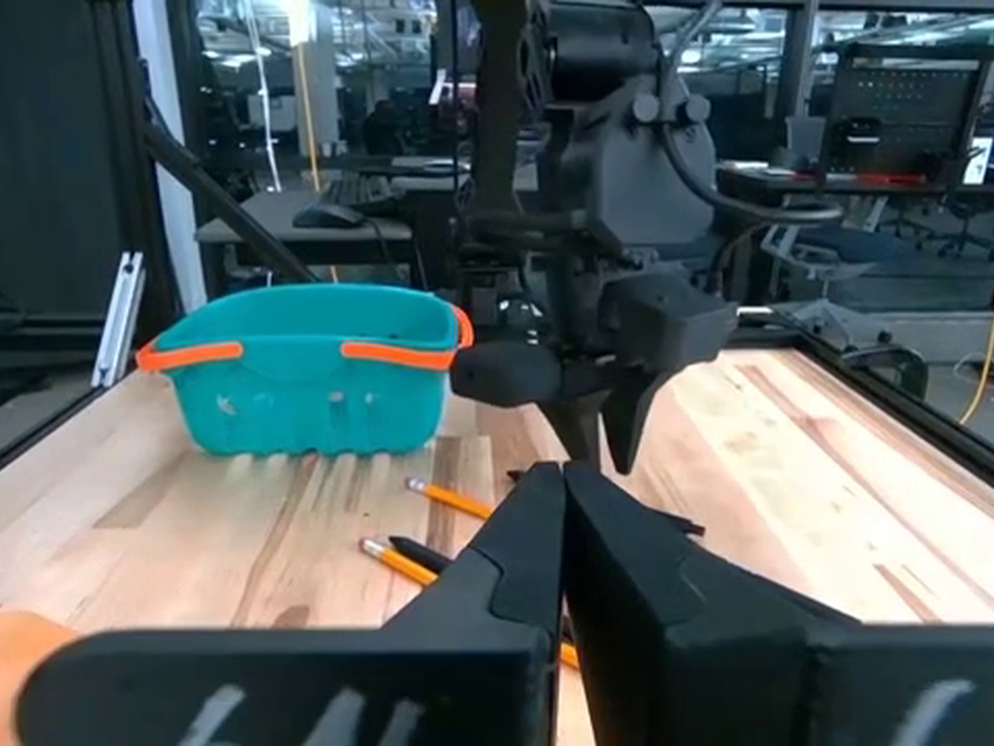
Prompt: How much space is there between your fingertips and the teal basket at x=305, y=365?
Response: 15 in.

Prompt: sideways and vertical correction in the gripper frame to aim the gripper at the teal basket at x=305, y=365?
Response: Left by 6 in, down by 4 in.

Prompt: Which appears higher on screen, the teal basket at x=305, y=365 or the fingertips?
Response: The teal basket at x=305, y=365.

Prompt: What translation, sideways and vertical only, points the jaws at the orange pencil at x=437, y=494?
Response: Left by 2 in, down by 7 in.

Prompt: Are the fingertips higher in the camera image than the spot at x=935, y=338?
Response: No.

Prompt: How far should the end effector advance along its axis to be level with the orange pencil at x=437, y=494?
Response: 12 in.

